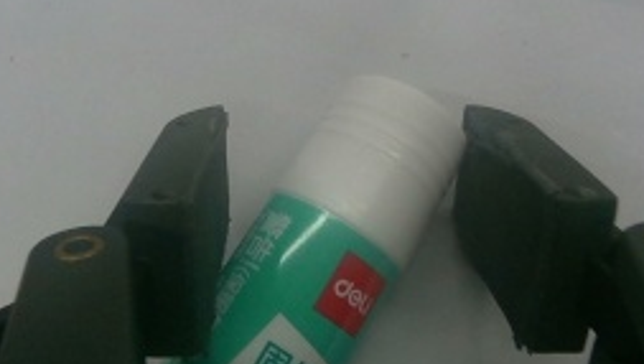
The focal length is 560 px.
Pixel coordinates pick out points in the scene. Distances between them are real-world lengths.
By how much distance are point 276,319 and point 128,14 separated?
0.090m

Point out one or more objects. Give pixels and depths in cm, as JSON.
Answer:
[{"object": "green glue stick", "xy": [327, 271], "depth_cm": 8.2}]

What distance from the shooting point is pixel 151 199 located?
6.9cm

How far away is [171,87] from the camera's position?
0.123m

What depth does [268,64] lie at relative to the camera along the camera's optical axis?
0.124 meters

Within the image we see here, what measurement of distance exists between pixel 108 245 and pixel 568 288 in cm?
5.9

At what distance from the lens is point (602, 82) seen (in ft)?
0.383

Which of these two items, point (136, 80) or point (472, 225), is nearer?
point (472, 225)

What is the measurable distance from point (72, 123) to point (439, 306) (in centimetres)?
8.7

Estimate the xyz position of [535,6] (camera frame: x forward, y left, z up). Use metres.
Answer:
(0.125, -0.048, 0.040)

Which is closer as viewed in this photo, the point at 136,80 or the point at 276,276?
the point at 276,276

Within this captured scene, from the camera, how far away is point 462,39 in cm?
12.3

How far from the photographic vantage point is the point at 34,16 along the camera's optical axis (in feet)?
0.439

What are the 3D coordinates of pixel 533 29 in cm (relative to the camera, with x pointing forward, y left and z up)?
(12.3, -4.7, 3.4)

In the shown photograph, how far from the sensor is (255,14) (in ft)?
0.424

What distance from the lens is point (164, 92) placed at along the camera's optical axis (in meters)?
0.123
